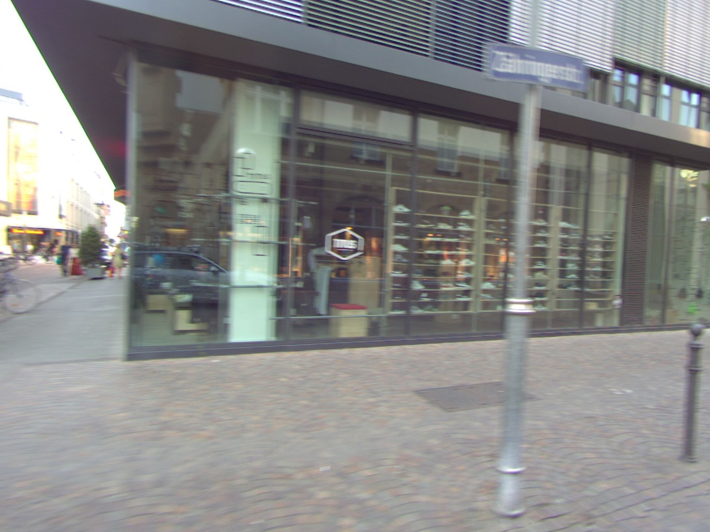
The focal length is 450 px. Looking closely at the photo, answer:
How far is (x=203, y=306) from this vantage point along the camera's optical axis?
646 centimetres

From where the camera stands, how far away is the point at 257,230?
6.68 metres

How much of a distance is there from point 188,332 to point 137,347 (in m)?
1.54

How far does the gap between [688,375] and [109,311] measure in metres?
10.5

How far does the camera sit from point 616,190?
32.1ft

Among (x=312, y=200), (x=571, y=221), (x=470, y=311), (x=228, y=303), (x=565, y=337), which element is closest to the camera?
(x=228, y=303)

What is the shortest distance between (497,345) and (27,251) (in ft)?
134

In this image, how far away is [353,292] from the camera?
8.55 meters

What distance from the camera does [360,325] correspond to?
286 inches

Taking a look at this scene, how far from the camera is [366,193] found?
1807 centimetres

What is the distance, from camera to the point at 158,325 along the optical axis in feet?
18.6

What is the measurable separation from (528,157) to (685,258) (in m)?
11.9

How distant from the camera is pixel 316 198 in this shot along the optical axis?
17125 mm

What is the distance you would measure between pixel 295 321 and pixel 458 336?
9.33ft

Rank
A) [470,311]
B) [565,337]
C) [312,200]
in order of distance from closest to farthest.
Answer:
[470,311] < [565,337] < [312,200]

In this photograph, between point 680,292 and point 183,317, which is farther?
point 680,292

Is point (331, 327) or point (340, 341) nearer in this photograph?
point (340, 341)

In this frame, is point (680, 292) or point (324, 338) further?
point (680, 292)

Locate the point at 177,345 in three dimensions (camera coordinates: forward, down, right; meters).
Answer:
(5.83, 1.00, -2.30)

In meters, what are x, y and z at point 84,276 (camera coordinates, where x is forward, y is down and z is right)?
(19.99, 0.47, -12.06)

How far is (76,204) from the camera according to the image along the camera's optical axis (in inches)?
3144

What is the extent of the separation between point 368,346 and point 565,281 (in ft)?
15.3

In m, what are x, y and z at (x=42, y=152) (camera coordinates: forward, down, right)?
(58.28, -14.13, -40.46)
